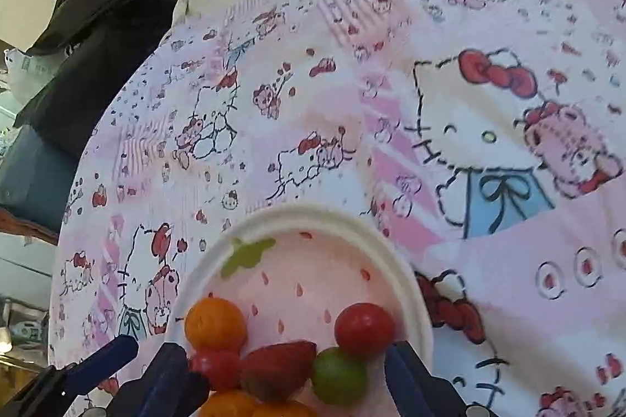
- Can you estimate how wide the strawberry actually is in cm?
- Probably around 3.6 centimetres.
